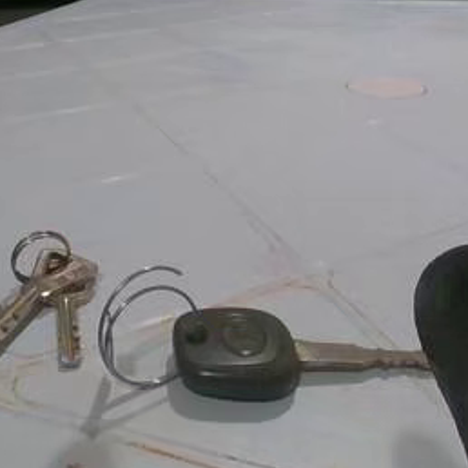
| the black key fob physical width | 3.2 centimetres. |
